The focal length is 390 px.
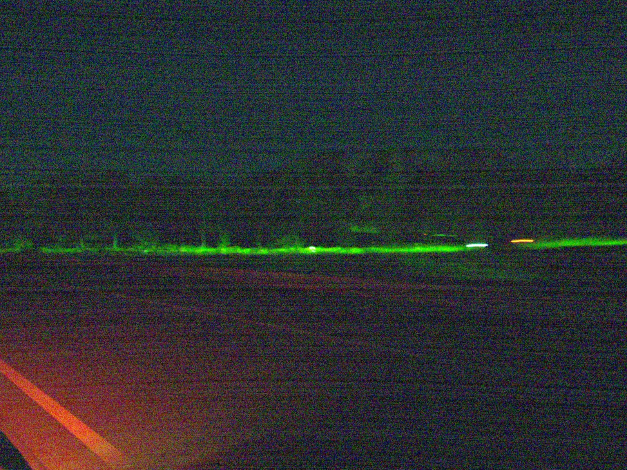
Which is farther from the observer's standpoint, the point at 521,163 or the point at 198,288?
the point at 521,163

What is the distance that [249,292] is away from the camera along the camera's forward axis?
32.7 ft

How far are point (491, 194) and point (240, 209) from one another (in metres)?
37.5

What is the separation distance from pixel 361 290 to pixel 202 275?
189 inches

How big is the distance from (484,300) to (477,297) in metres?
0.14

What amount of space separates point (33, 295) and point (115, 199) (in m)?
58.2

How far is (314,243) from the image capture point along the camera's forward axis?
5792 centimetres

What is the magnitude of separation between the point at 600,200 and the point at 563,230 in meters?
46.8

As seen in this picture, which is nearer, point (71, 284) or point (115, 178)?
point (71, 284)

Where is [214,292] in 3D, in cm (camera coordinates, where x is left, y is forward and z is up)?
(267, 1037, -149)

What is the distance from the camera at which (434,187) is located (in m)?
56.1

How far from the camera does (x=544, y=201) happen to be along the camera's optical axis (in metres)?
43.7

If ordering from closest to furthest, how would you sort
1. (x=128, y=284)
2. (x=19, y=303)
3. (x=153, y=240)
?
(x=19, y=303), (x=128, y=284), (x=153, y=240)

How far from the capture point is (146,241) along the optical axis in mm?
70344

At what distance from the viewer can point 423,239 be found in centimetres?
4963

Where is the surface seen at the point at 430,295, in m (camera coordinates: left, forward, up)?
(-1.77, 6.01, -0.89)

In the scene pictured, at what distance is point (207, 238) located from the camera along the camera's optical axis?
2701 inches

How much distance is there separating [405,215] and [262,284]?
49.6 meters

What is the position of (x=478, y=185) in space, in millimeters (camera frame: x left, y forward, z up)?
(-18957, 45958, 5579)

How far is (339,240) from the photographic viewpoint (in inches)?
2116

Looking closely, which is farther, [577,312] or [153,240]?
[153,240]

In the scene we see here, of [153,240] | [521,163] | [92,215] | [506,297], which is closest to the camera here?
[506,297]

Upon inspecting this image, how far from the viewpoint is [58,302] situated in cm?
923
